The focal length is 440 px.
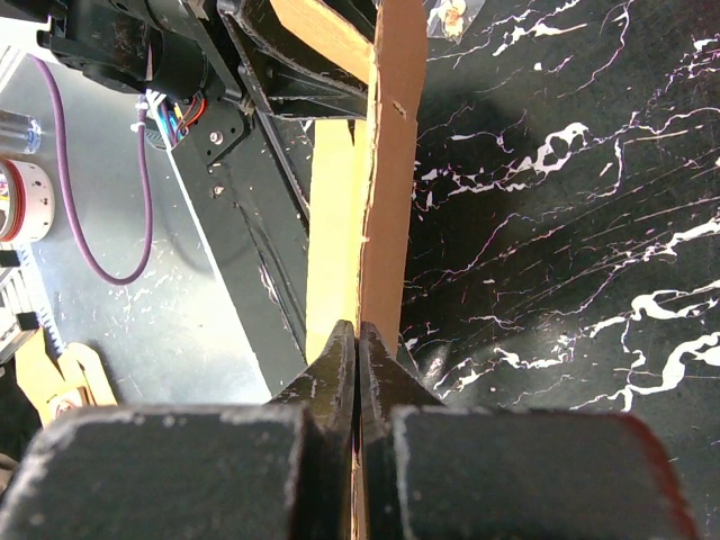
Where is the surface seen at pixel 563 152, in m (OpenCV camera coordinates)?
(0.144, -0.089, 0.319)

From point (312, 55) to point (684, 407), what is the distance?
1.048 ft

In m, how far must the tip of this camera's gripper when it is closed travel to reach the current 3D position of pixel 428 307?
0.232

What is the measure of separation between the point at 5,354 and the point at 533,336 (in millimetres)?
787

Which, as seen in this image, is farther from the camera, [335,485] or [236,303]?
[236,303]

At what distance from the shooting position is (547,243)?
32.7cm

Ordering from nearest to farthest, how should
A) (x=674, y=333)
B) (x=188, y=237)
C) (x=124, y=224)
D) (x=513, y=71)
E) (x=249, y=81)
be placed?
(x=249, y=81), (x=674, y=333), (x=513, y=71), (x=188, y=237), (x=124, y=224)

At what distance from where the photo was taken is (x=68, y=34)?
0.344 meters

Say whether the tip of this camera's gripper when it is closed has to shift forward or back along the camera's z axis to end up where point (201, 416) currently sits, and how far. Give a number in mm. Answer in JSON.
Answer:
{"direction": "back", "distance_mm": 116}

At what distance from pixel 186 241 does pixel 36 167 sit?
1.028 ft

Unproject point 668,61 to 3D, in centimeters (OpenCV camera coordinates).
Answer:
(20.0, -14.0, 28.6)

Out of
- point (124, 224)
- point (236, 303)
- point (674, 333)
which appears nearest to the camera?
point (674, 333)

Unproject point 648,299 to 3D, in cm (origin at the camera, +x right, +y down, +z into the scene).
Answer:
(19.5, 1.7, 29.9)

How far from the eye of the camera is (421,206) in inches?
14.63

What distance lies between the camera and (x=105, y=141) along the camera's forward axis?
56.9 cm

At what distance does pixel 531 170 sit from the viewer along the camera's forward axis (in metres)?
0.329

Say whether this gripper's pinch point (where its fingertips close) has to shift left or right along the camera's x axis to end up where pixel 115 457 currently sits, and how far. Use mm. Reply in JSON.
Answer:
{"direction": "left", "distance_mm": 16}

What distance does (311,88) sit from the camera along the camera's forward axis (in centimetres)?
24.2

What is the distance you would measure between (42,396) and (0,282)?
21.1cm

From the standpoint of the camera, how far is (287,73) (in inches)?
9.34

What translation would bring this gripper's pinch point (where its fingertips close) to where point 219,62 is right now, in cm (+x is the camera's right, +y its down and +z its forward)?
(-7.2, -12.7, 7.3)

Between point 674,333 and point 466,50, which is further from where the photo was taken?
point 466,50

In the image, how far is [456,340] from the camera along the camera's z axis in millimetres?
364

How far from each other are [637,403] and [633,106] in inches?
8.06

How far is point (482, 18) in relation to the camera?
339mm

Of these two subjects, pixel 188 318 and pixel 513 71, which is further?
pixel 188 318

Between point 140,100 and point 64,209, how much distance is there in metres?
0.214
